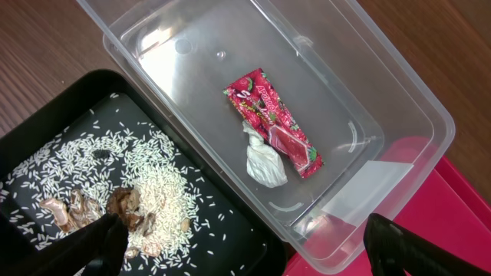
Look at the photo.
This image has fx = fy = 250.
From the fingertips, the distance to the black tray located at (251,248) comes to 202 mm.
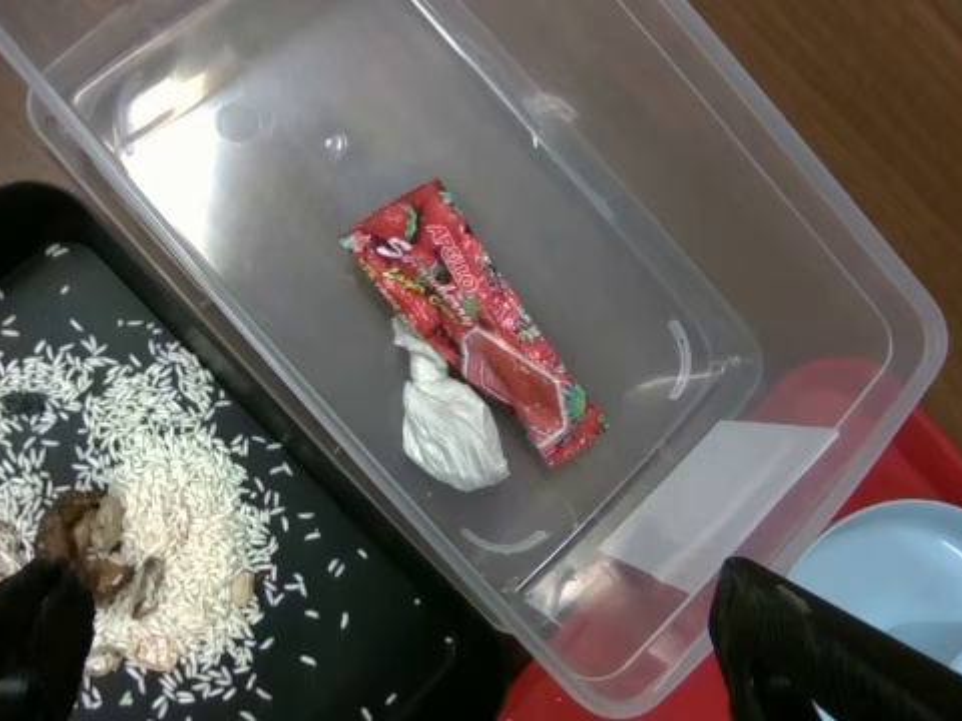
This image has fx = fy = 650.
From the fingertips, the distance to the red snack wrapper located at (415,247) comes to 202 mm.
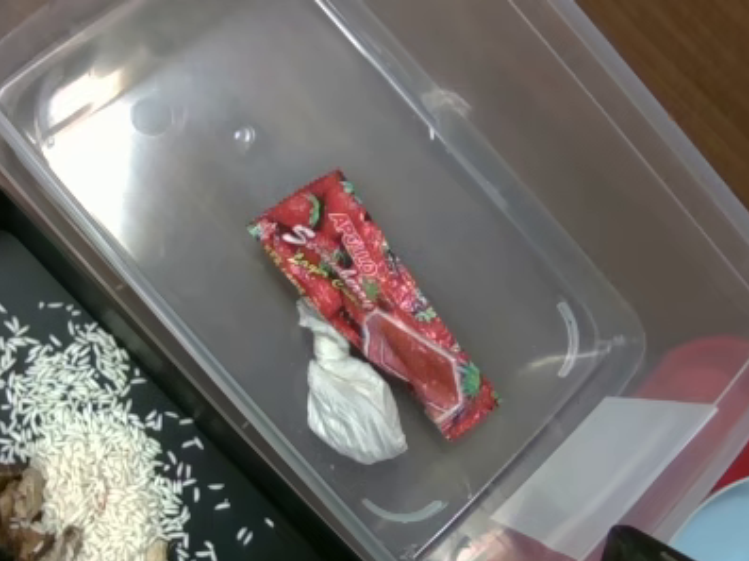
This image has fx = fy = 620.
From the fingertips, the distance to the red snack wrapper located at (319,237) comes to 203 mm.
